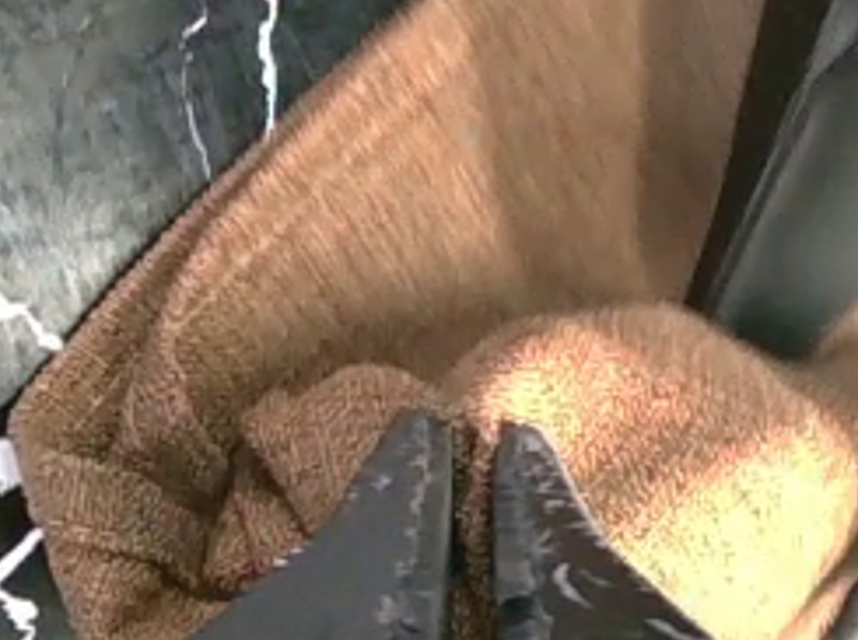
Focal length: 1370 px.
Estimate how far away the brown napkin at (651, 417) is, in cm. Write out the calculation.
True size ≈ 9.7 cm
Endpoints: (318, 87), (835, 600)
Size in the image = √((835 - 318)² + (600 - 87)²) = 728 px
Depth = focal length × true size / size in the image = 1370 × 9.7 / 728 = 18.3 cm
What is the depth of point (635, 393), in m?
0.164
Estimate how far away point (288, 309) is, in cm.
17.0
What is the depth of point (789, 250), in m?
0.204
